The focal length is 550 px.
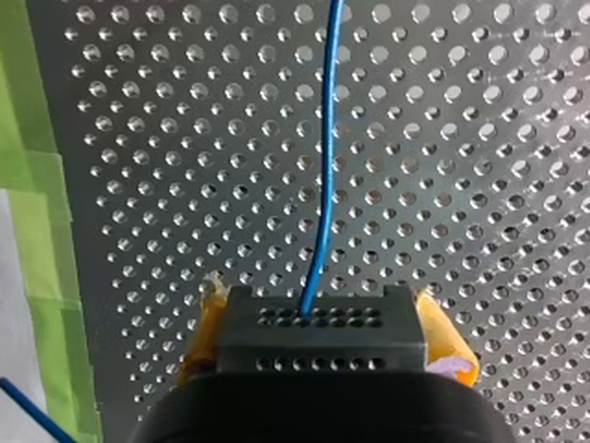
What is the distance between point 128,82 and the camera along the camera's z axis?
0.321 m

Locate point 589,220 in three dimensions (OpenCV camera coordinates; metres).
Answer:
(0.167, -0.001, 0.312)

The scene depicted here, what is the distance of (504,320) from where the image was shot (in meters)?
0.347

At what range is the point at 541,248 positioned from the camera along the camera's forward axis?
0.323m

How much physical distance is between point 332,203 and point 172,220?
0.103m

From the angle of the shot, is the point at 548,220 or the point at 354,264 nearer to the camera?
the point at 548,220

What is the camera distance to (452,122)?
0.302m

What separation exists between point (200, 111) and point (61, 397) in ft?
0.858

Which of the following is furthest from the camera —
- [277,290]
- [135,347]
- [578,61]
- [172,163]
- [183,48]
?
[135,347]

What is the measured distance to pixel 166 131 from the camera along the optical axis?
0.330m

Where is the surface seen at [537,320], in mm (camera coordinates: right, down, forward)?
(153, 62, 345)

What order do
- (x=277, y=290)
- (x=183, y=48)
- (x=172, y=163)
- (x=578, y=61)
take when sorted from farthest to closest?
(x=277, y=290)
(x=172, y=163)
(x=183, y=48)
(x=578, y=61)

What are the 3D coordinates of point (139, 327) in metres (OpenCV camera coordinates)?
(-0.110, 0.075, 0.393)

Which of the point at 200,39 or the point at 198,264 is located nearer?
the point at 200,39

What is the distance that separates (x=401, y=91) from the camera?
29.9cm

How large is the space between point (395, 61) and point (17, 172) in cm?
24.2

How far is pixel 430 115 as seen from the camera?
0.305 m

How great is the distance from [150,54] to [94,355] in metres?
0.224

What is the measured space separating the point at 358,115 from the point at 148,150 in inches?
5.00

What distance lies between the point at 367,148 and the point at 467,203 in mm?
66

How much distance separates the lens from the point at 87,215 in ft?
1.187

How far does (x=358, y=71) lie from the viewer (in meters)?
0.303
